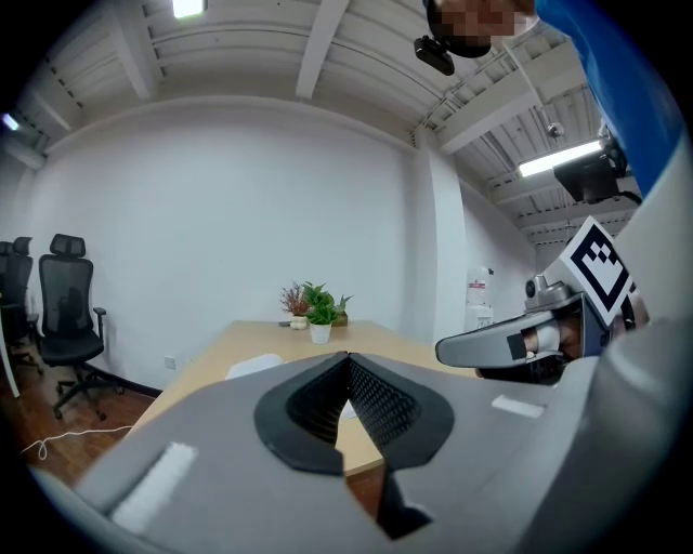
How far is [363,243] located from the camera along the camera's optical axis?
1305 mm

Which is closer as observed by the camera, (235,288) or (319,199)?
(235,288)

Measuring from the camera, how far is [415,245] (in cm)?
151.9

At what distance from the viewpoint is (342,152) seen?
4.121 ft

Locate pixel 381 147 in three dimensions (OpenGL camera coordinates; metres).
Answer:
(0.383, 1.319, -1.421)

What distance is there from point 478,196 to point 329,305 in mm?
2997

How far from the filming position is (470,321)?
1.547m

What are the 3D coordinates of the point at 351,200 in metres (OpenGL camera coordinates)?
(0.055, 0.609, -1.276)

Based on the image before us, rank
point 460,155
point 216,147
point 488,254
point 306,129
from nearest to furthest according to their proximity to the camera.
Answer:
point 216,147 < point 306,129 < point 460,155 < point 488,254

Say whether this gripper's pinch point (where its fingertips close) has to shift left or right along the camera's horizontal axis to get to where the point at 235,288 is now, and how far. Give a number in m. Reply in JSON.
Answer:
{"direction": "left", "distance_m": 0.728}

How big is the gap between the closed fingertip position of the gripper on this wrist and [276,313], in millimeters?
1074

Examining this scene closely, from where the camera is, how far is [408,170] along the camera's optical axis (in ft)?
5.058

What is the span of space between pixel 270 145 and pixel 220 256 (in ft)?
3.101

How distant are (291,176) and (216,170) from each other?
58.1cm

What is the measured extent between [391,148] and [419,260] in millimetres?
1243

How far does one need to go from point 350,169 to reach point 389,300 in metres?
1.200

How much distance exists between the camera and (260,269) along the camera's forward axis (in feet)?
3.353

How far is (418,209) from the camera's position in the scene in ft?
4.953

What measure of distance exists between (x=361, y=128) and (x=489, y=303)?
120.13 inches

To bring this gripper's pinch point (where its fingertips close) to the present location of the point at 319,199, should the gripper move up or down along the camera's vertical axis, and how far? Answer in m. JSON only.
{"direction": "up", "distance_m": 0.629}

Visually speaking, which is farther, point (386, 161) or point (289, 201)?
point (386, 161)

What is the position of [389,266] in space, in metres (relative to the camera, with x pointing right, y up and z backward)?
(0.389, 0.067, -1.394)

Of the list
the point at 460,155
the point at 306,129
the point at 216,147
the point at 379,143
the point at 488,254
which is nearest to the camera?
the point at 216,147

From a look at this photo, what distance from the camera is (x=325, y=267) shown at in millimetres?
1186

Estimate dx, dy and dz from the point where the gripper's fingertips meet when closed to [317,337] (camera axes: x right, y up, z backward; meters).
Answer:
(-0.133, -0.239, -0.614)

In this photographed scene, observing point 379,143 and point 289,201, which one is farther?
point 379,143

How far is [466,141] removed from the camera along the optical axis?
1226mm
